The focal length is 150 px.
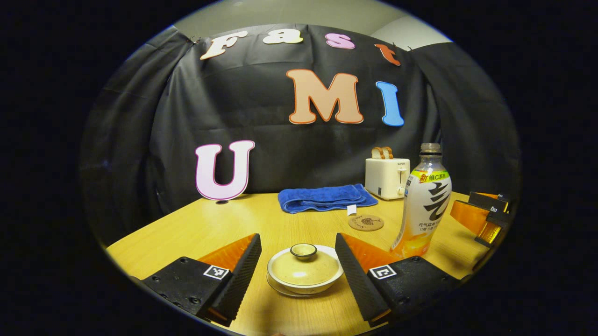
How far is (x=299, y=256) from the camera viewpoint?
0.125m

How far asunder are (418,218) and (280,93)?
0.702 meters

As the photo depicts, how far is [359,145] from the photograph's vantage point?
26.31 inches

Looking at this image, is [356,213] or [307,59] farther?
[307,59]

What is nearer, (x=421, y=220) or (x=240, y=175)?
(x=421, y=220)

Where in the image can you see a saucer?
[280,288]

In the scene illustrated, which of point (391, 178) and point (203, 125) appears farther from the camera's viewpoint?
point (203, 125)

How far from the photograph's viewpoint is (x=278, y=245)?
10.26 inches

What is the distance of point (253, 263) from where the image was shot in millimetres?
104

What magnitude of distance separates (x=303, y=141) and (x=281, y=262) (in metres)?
0.584

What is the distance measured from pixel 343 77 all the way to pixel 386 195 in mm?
646

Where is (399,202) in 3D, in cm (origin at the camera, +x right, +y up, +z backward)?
(35.0, -12.6, -41.9)

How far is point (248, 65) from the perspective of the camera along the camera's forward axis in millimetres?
557

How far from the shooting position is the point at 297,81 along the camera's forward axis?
1.894 feet

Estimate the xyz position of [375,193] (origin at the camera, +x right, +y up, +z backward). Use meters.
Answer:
(0.304, -0.102, -0.526)

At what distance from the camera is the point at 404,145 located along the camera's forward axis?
648 millimetres

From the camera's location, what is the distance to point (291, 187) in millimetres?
688

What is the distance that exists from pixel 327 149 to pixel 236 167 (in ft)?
1.409
